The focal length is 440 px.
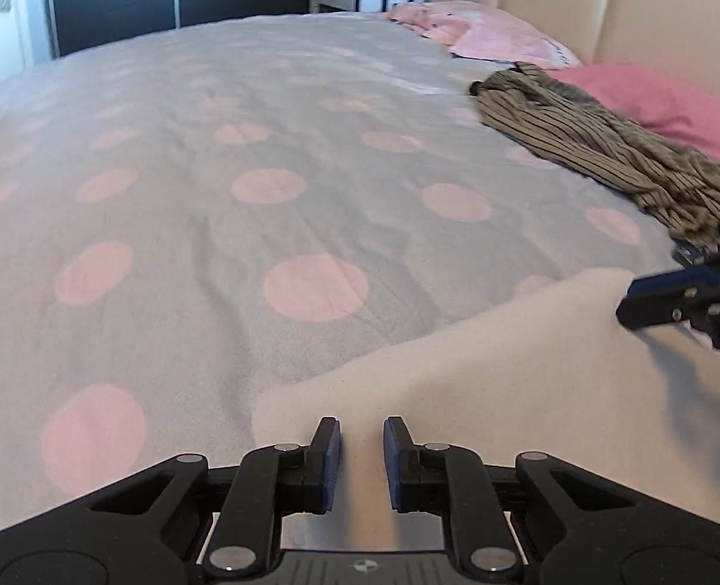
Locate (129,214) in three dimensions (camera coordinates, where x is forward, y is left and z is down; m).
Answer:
(0.370, 0.213, -0.075)

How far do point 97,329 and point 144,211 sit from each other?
14.7 centimetres

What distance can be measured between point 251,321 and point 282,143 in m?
0.288

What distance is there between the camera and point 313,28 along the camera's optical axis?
116.7cm

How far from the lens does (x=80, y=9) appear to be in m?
1.647

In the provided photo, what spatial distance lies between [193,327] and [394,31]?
126.0cm

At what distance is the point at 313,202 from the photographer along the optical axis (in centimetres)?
39.6

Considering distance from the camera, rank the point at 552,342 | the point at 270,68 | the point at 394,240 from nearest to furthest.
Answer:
the point at 552,342
the point at 394,240
the point at 270,68

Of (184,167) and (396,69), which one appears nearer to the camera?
(184,167)

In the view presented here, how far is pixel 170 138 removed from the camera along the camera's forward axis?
50.4 cm

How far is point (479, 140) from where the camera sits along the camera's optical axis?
551 mm

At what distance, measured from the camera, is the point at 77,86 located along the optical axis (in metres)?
0.767

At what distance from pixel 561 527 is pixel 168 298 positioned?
11.41 inches

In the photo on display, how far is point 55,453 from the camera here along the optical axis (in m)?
0.199

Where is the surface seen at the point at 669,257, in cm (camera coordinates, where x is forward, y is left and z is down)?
(39.2, -33.0, -4.3)

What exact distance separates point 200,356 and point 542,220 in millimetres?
337

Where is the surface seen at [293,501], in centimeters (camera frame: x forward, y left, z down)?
(9.7, 1.6, 5.0)

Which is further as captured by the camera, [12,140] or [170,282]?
[12,140]

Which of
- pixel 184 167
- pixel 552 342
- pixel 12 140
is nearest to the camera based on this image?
pixel 552 342

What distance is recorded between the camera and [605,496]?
0.232 feet

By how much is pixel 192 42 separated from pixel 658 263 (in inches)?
48.16

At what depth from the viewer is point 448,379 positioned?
7.01 inches

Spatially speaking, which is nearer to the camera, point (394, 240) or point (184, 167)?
point (394, 240)
